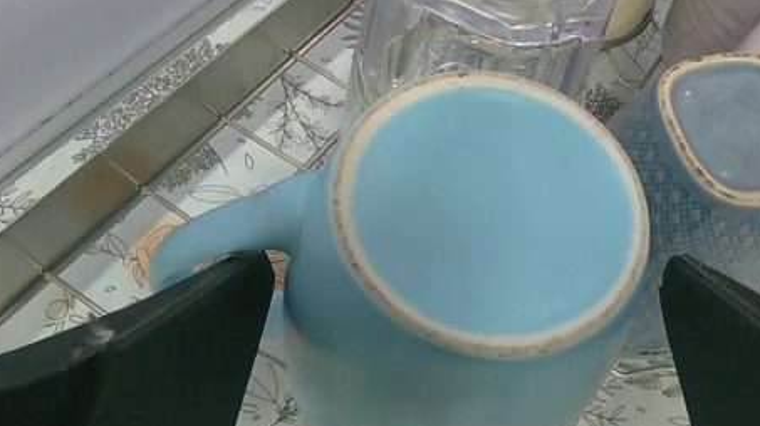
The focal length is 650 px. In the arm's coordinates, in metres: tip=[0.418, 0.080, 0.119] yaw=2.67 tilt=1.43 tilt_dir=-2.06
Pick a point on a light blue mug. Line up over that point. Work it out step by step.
Light blue mug: at (465, 240)
Spot straight below the gripper: (458, 272)
Error right in the picture ~ -0.005 m
Error up in the picture ~ -0.012 m, ignoring height (the point only appears above the landing spot because of the viewpoint)
Picture right, in the arm's axes = (cos(yaw), sin(yaw)) = (cos(2.67), sin(2.67)) = (-0.891, 0.454)
Picture up, in the arm's axes = (-sin(yaw), cos(yaw)) = (-0.454, -0.891)
Move = error right * picture right + error up * picture up = -0.005 * (-0.891, 0.454) + (-0.012) * (-0.454, -0.891) = (0.010, 0.008) m
Goal = tip + move = (0.418, 0.080) + (0.010, 0.008) = (0.428, 0.088) m
Length of the move = sqrt(0.010**2 + 0.008**2) = 0.013 m
Lined up before the move (within 0.02 m)? 0.013 < 0.02, so yes
